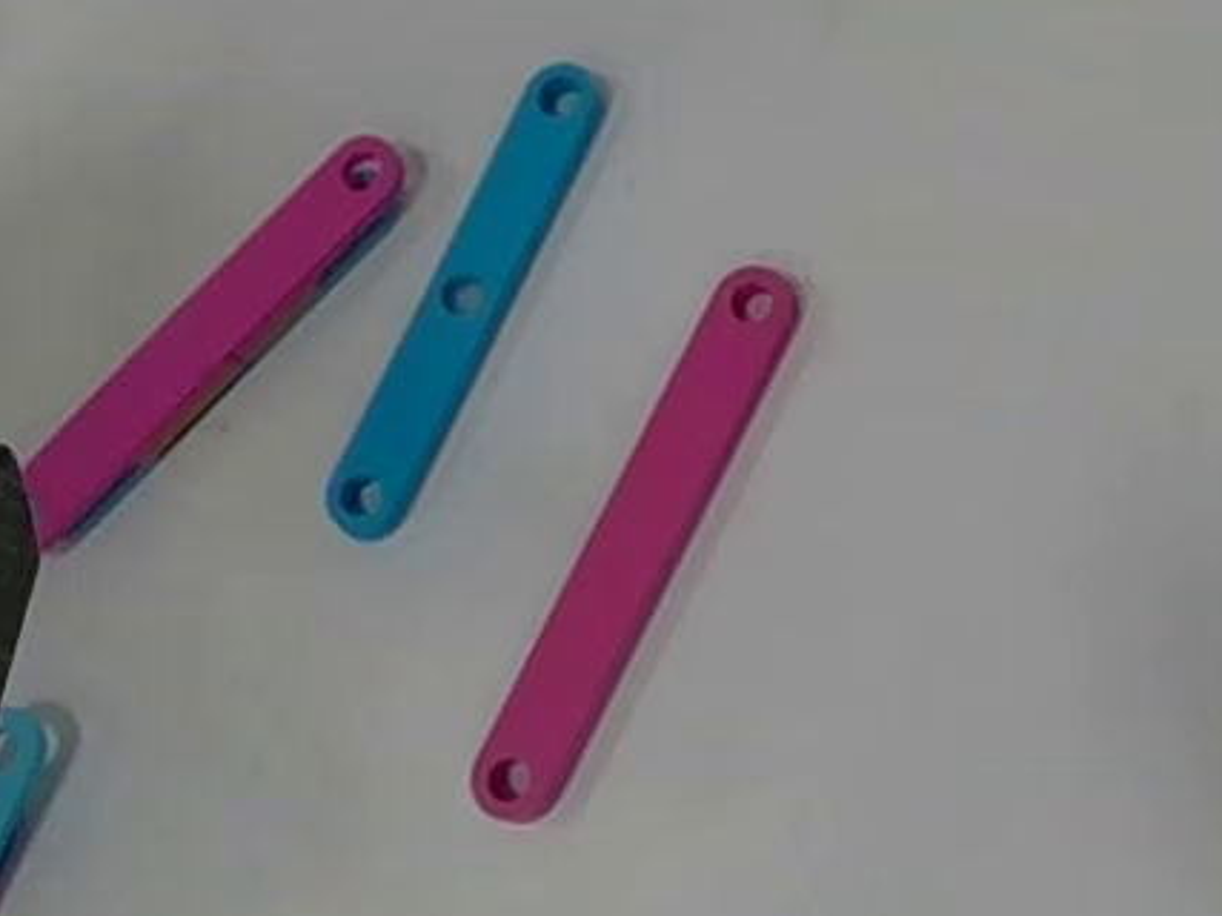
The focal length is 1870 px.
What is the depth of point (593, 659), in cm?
38.9
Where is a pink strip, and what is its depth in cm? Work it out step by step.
Pixel: (736, 350)
Edges: (500, 817), (773, 269)
Size in the image = sqrt((773 - 500)^2 + (817 - 269)^2) = 612 px
True size ≈ 13.0 cm
Depth = focal length * true size / size in the image = 1870 * 13.0 / 612 = 39.7 cm
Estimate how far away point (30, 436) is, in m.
0.456
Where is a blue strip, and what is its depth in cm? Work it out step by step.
Pixel: (556, 113)
Edges: (351, 534), (582, 70)
Size in the image = sqrt((582 - 351)^2 + (534 - 70)^2) = 518 px
True size ≈ 12.0 cm
Depth = focal length * true size / size in the image = 1870 * 12.0 / 518 = 43.3 cm
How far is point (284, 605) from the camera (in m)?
0.422
